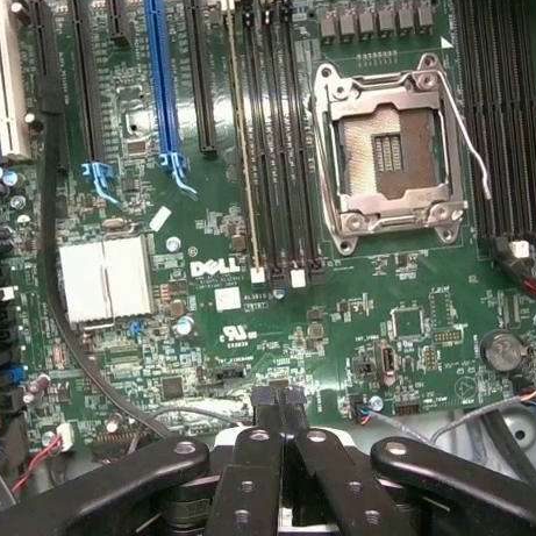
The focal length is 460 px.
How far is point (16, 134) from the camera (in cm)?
23.4
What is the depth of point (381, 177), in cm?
24.5
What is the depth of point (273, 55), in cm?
24.3
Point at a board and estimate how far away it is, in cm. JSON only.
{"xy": [428, 297], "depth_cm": 24.9}
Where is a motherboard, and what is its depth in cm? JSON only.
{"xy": [301, 163], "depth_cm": 24.6}
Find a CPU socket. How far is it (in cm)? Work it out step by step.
Position in the image: (386, 134)
Opposite edges: (382, 74), (397, 230)
Apparent span = √((397 - 382)² + (230 - 74)²) = 157 px
Physical span ≈ 8.3 cm
Depth = focal length × physical span / apparent span = 460 × 8.3 / 157 = 24.3 cm
